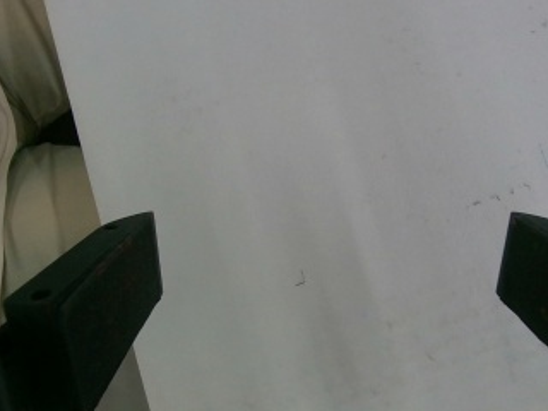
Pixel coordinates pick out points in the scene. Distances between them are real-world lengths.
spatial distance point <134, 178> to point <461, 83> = 195 mm
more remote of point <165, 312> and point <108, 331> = Point <165, 312>
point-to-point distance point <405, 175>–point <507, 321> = 96 mm
